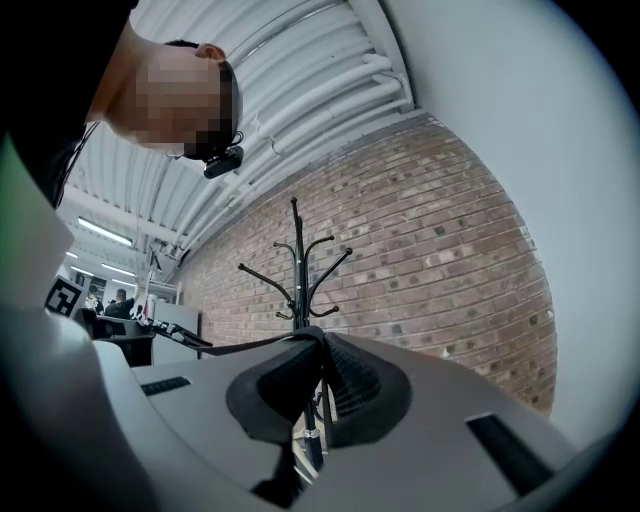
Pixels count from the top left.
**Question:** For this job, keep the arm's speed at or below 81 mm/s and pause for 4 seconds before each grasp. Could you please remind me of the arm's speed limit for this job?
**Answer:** The arm's speed limit is 81 mm/s.

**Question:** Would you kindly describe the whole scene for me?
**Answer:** This is a wide, fisheye view of an indoor space with a brick wall, a plain pale wall and a white ceiling with pipes. A dark stand with curved hooks is in view beyond the gripper, and a person wearing a head-mounted device leans in at the upper left. Farther back are ceiling lights, furniture and another person.

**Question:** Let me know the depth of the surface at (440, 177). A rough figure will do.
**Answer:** approximately 60 cm

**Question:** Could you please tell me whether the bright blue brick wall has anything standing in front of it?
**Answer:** The bricks are brownish-red, not blue.

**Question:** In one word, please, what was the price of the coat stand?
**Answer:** Unknown

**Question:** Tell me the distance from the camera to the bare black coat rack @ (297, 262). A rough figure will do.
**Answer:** approximately 52 cm

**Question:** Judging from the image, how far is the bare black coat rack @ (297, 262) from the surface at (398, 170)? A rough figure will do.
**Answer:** approximately 76 cm

